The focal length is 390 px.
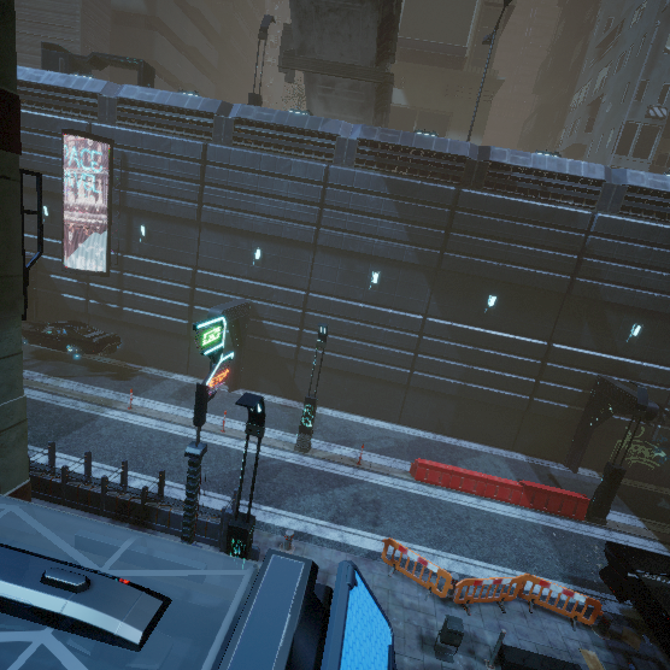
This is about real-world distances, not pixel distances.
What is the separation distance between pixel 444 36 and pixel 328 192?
22.8m

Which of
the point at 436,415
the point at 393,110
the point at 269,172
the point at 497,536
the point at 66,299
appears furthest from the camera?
the point at 393,110

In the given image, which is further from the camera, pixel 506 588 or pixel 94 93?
pixel 94 93

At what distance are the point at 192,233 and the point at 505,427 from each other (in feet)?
62.0

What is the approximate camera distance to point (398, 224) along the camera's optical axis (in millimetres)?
18200

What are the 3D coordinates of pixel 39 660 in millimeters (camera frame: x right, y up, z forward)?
(-3862, -4266, 4916)

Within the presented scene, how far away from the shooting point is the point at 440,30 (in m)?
31.1

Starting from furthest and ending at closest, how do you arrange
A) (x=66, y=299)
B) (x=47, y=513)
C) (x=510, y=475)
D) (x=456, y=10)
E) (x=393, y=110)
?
(x=393, y=110) > (x=456, y=10) > (x=66, y=299) > (x=510, y=475) > (x=47, y=513)

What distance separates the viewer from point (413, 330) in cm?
1909

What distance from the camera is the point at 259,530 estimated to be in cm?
1137

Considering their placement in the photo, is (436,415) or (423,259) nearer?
(423,259)

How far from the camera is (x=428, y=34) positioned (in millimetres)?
31250

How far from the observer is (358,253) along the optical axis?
61.7 ft

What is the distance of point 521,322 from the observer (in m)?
18.5

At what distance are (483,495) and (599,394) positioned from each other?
776cm

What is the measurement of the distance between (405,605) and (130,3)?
4309cm

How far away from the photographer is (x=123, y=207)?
66.2 ft

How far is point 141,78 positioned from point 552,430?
94.0 ft

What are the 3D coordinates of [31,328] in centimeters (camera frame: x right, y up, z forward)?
(-1543, 30, 1984)

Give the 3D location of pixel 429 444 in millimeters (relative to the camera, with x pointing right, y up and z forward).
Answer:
(4703, -5432, 18864)

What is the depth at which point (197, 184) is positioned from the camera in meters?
19.2

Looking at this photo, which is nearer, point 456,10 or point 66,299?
point 66,299

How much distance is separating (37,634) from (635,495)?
22.4 meters
